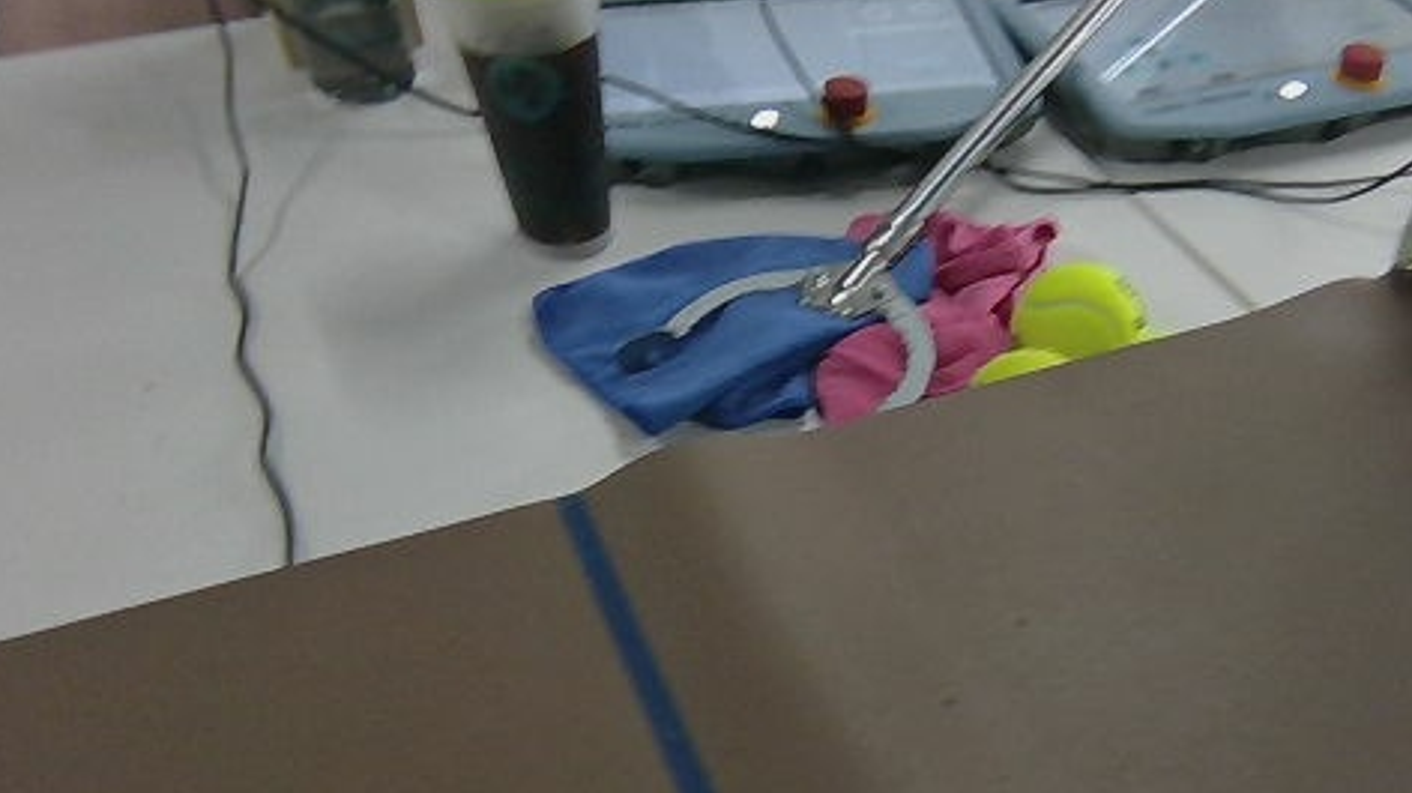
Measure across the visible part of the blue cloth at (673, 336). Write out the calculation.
Actual span ~ 16.0 cm
Endpoints: (545, 346), (858, 323)
Span in the image = sqrt((858 - 545)**2 + (346 - 323)**2) = 314 px
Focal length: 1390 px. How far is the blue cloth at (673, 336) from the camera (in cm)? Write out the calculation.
Distance = focal length * actual span / span in the image = 1390 * 16.0 / 314 = 70.8 cm
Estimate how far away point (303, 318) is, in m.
0.724
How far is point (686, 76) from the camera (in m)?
0.871
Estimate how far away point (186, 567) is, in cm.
59.2
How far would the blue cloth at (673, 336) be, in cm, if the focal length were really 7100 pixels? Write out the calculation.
Distance = focal length * actual span / span in the image = 7100 * 16.0 / 314 = 361.8 cm
